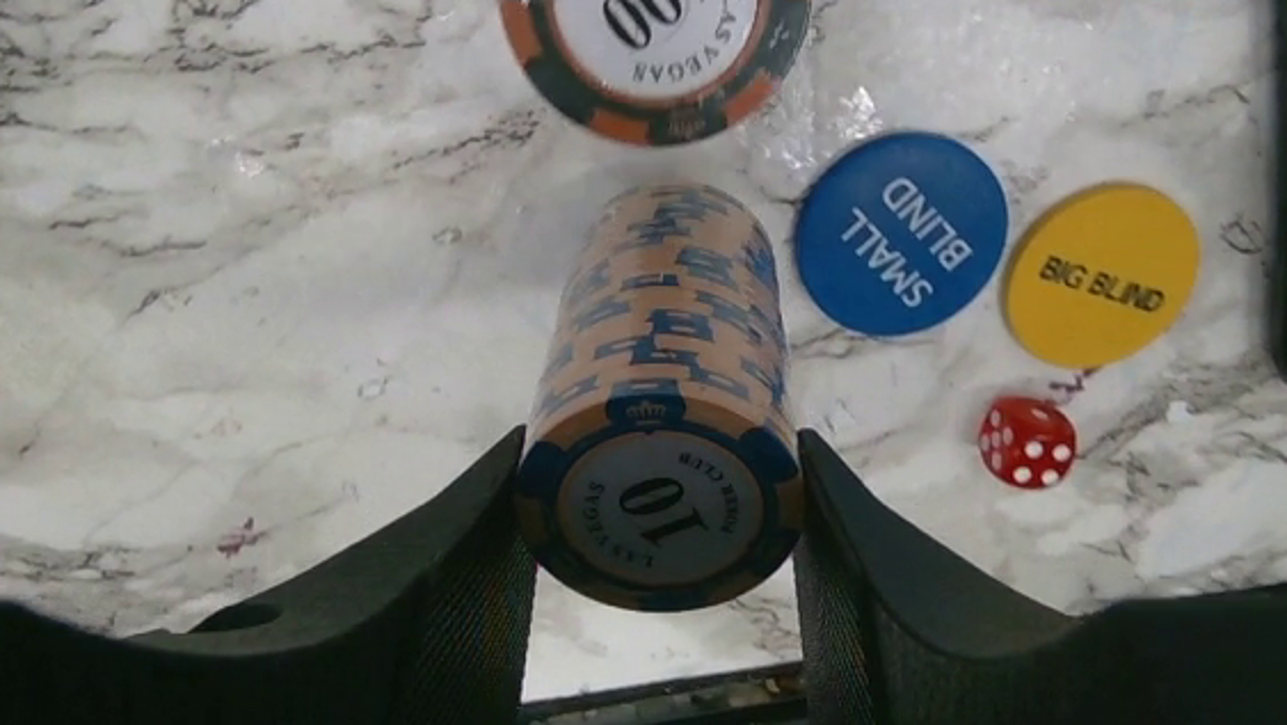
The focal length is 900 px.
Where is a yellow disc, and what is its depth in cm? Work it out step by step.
Location: (1102, 275)
Edge pixels: (1017, 338), (1184, 213)
Size in pixels = √((1184 − 1017)² + (338 − 213)²) = 209 px
Physical size ≈ 4.7 cm
Depth = focal length × physical size / size in pixels = 900 × 4.7 / 209 = 20.2 cm
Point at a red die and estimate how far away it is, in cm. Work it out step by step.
Location: (1027, 437)
Edge pixels: (979, 442), (1075, 442)
Size in pixels = 1075 − 979 = 96 px
Physical size ≈ 2.3 cm
Depth = focal length × physical size / size in pixels = 900 × 2.3 / 96 = 21.6 cm
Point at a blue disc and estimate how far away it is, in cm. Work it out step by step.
Location: (906, 220)
Edge pixels: (825, 309), (977, 157)
Size in pixels = √((977 − 825)² + (309 − 157)²) = 215 px
Physical size ≈ 4.8 cm
Depth = focal length × physical size / size in pixels = 900 × 4.8 / 215 = 20.1 cm
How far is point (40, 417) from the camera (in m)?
0.204
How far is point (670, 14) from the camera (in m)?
0.114
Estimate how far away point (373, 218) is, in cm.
19.0
